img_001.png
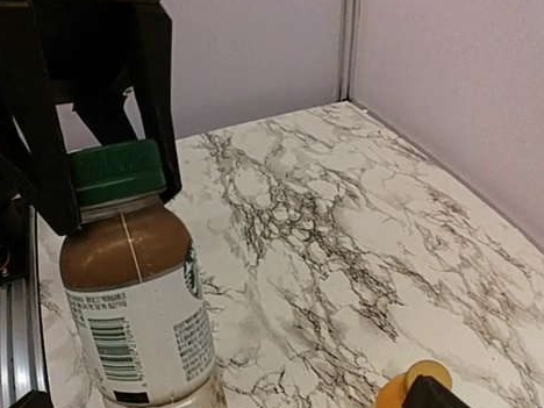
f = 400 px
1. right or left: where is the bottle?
left
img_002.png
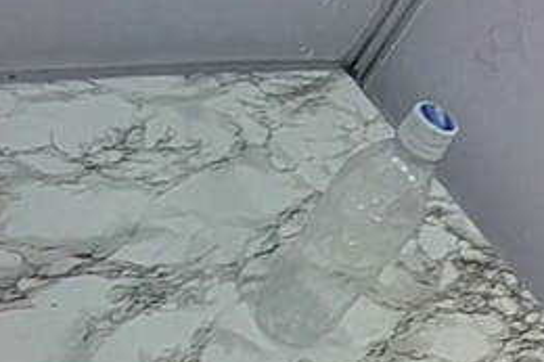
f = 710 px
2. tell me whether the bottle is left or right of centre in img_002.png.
right
